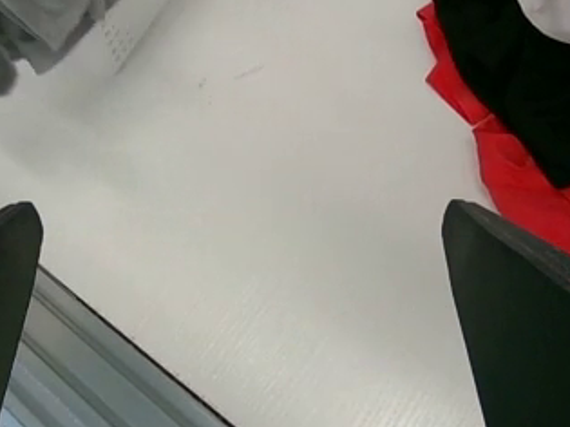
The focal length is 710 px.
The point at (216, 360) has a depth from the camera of 20 inches.
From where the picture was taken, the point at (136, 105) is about 24 inches away.
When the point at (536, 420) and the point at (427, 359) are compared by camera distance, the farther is the point at (427, 359).
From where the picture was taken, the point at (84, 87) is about 25 inches away.
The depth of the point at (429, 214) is 20 inches.
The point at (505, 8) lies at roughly 20 inches from the camera.
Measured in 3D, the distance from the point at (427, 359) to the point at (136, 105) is 13 inches.
